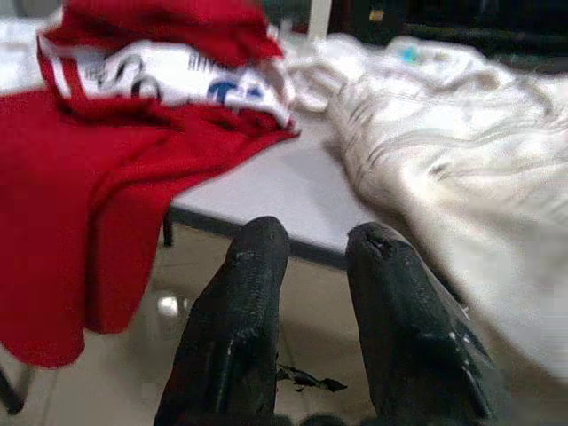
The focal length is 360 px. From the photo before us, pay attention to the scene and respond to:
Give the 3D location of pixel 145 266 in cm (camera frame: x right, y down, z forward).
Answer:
(-9.9, 3.2, 25.5)

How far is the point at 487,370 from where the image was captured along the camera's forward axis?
5.7cm

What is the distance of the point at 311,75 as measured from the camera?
1.166ft

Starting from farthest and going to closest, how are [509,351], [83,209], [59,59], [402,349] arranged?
[59,59], [83,209], [509,351], [402,349]

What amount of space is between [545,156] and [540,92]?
0.471 feet

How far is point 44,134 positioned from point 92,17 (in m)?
0.09

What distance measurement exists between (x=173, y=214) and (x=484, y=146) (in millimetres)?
216

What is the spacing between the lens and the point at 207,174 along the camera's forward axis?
9.93 inches

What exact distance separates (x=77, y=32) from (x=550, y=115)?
0.39 metres

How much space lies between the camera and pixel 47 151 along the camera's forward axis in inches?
9.46

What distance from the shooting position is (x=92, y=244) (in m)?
0.24

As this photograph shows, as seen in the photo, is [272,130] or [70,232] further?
[272,130]

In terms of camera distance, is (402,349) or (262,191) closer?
(402,349)

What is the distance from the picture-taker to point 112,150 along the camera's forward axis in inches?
9.43

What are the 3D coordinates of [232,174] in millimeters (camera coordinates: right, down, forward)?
(-40, -35, 268)

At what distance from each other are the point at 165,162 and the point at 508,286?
20.7cm

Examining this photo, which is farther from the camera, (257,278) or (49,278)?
(49,278)

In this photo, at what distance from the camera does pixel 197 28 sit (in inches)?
10.54

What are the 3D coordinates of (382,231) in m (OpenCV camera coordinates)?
(0.023, 0.002, 0.086)

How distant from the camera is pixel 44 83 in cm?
31.2

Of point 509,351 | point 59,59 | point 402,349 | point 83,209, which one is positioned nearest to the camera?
point 402,349

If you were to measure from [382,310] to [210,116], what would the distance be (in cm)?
24.1

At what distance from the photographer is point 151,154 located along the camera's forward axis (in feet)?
0.80
